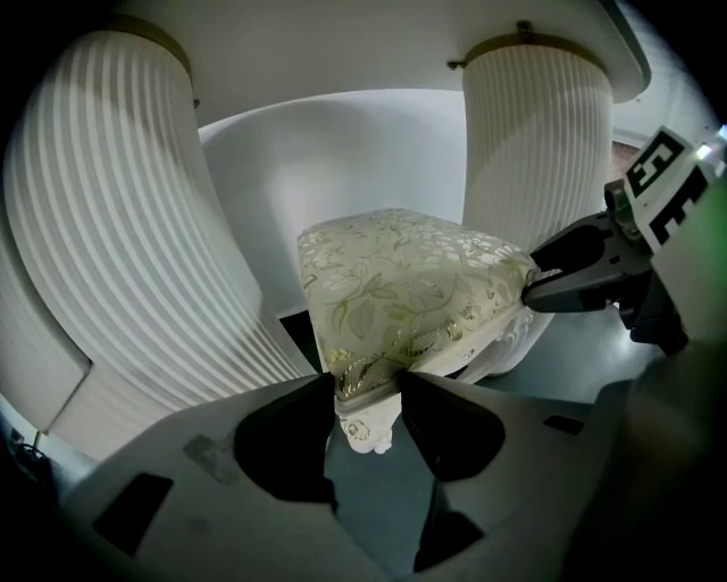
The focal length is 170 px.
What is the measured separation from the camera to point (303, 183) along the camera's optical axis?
16.05 inches

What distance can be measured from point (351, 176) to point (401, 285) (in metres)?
0.456

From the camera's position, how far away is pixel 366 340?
97 mm

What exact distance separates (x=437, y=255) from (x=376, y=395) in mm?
111

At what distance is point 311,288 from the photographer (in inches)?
5.22

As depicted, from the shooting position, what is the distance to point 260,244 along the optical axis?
18.14 inches

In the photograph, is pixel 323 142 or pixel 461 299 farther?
pixel 323 142

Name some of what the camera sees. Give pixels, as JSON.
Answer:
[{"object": "carved leg", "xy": [366, 430]}]

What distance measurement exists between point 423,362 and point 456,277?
0.064m

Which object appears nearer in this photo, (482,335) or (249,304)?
(482,335)

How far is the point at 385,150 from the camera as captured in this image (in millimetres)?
414

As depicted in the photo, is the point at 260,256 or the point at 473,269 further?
the point at 260,256

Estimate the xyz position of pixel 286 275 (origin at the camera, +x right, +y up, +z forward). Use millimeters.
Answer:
(-263, 49, 543)

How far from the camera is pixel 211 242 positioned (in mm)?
134

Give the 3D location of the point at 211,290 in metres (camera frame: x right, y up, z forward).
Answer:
(-0.142, 0.000, 0.128)

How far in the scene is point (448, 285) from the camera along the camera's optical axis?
11.3 cm

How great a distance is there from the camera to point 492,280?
4.47 inches

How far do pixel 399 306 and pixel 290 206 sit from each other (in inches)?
18.44
